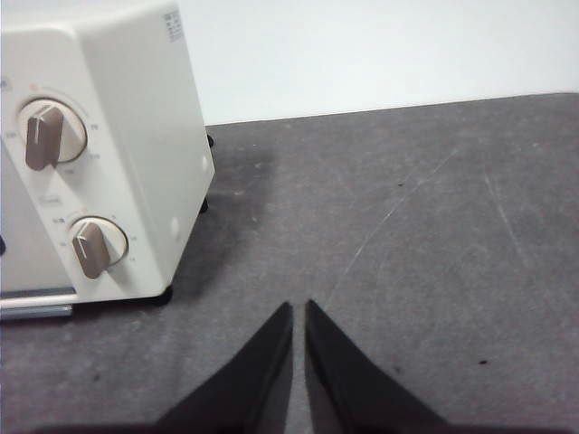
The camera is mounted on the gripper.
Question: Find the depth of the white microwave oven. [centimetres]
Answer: Estimated at 23.8 cm.

